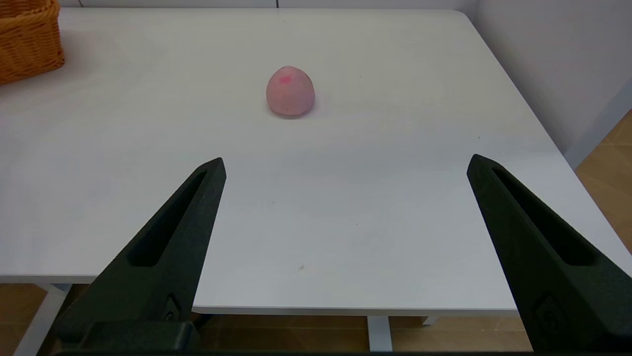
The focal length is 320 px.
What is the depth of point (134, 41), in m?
0.564
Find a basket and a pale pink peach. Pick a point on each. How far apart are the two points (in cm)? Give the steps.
Basket: pixel (31, 53), depth ≈ 45.6 cm
Pale pink peach: pixel (290, 95), depth ≈ 38.4 cm
Gap in the image plane ≈ 38.5 cm
Depth gap = 45.6 - 38.4 = 7.2 cm
Distance = sqrt(gap in the image plane^2 + depth gap^2) = sqrt(38.5^2 + 7.2^2) = 39.2 cm
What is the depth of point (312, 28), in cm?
57.8
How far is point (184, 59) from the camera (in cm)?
51.6
